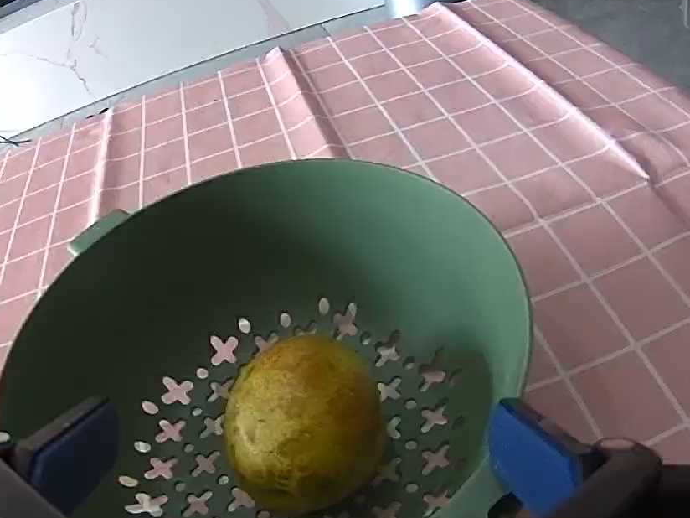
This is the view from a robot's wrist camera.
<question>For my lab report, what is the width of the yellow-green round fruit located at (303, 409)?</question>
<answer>Roughly 6 cm.</answer>
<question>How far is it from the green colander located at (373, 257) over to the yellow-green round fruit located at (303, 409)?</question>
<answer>Roughly 10 cm.</answer>
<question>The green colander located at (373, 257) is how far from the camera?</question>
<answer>Roughly 29 cm.</answer>
